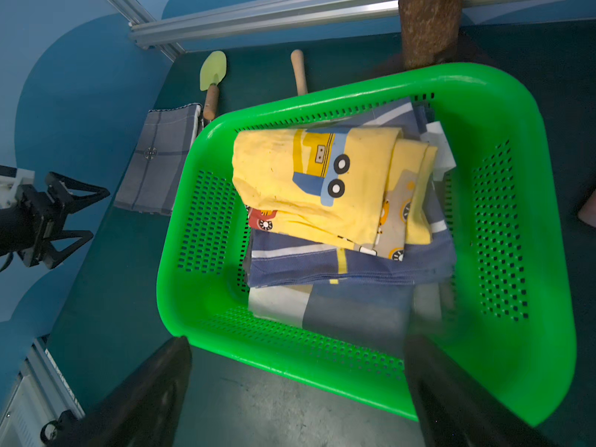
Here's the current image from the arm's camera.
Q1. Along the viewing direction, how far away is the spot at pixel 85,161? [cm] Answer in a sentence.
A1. The camera sees the spot at pixel 85,161 at a depth of 53.8 cm.

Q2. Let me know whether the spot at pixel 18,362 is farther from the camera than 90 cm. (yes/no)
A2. no

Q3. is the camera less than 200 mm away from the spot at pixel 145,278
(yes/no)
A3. no

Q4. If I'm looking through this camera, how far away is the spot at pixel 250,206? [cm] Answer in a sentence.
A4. In camera coordinates, the spot at pixel 250,206 has a depth of 30.4 cm.

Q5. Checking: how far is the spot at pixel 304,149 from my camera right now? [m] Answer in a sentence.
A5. From the lens, the spot at pixel 304,149 is about 0.265 m away.

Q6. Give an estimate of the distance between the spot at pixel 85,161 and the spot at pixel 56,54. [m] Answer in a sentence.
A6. As the crow flies, the spot at pixel 85,161 to the spot at pixel 56,54 is 0.192 m.

